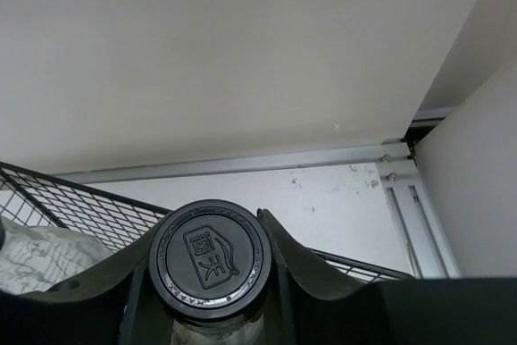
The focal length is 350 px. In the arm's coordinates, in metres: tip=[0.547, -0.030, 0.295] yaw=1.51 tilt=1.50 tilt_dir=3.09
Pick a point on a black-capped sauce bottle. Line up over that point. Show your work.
Black-capped sauce bottle: at (209, 257)
Spot straight below the gripper: (245, 341)
Offset right in the image ≈ 0.002 m
Offset up in the image ≈ -0.035 m (as if seen from straight overhead; perspective puts the point's pixel above the landing spot)
Image right, in the arm's axes = (cos(yaw), sin(yaw)) = (cos(1.51), sin(1.51)) = (0.061, 0.998)
Image up, in the arm's axes = (-sin(yaw), cos(yaw)) = (-0.998, 0.061)
Move = offset right × image right + offset up × image up = 0.002 × (0.061, 0.998) + (-0.035) × (-0.998, 0.061) = (0.035, 0.000) m
Target = tip + move = (0.547, -0.030) + (0.035, 0.000) = (0.582, -0.030) m
Length of the move = √(0.035² + 0.000²) = 0.035 m
Lined up already (within 0.02 m)? 0.035 ≥ 0.02, so no
